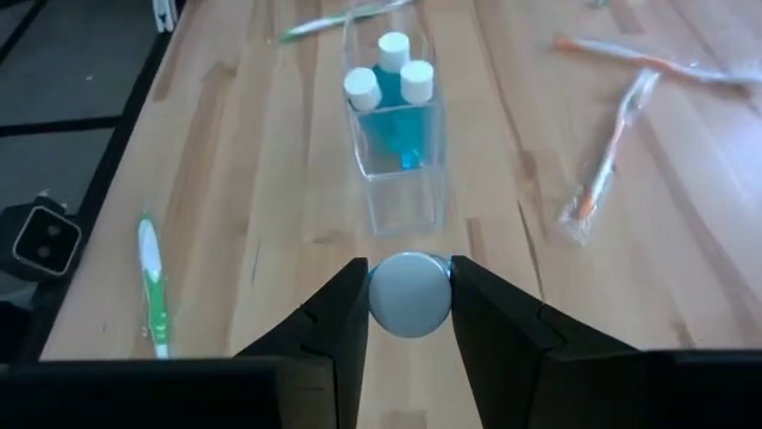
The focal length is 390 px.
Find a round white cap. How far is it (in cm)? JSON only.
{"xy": [393, 42], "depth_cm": 28.0}
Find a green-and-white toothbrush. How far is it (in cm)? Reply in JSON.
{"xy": [151, 272], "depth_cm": 29.6}
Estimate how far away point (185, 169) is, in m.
0.360
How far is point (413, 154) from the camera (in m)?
0.311
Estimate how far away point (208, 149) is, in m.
0.370
